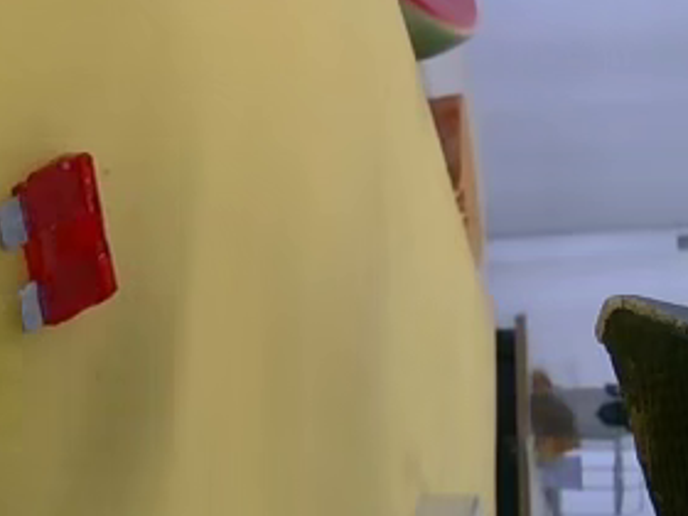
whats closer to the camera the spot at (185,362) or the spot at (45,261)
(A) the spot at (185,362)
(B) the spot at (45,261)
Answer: (B) the spot at (45,261)
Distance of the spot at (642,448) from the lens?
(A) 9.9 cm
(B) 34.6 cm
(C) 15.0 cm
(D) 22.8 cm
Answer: (A) 9.9 cm
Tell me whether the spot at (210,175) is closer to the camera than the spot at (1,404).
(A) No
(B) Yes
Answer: (A) No
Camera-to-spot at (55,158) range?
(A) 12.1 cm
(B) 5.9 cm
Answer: (A) 12.1 cm
